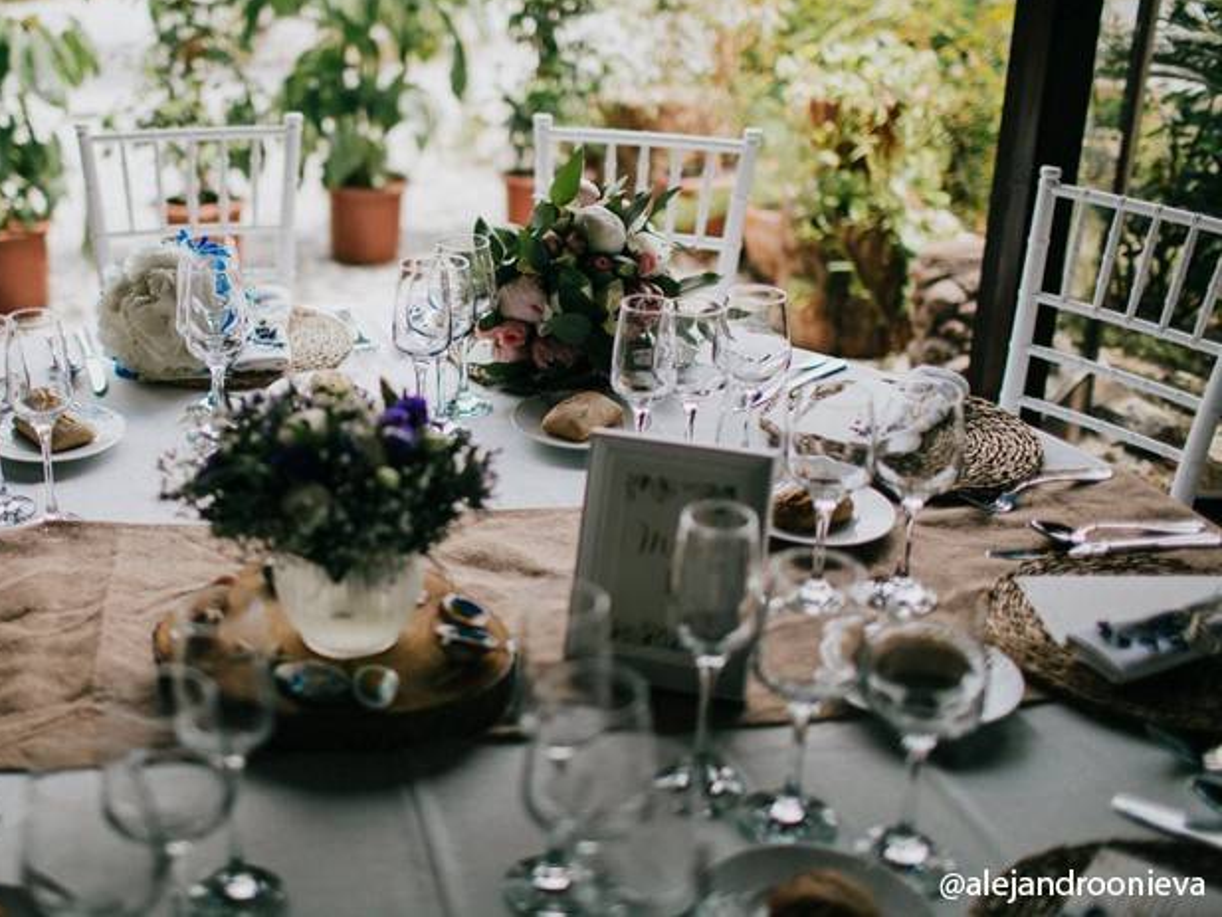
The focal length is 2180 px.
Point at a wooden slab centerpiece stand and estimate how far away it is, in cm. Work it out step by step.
Location: (412, 662)
Endpoints: (155, 626), (508, 702)
Size in pixels = √((508 − 155)² + (702 − 626)²) = 361 px
Real size ≈ 27.8 cm
Distance from the camera = focal length × real size / size in pixels = 2180 × 27.8 / 361 = 167.9 cm
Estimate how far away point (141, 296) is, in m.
2.277
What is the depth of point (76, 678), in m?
1.742
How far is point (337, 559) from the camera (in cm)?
162.1
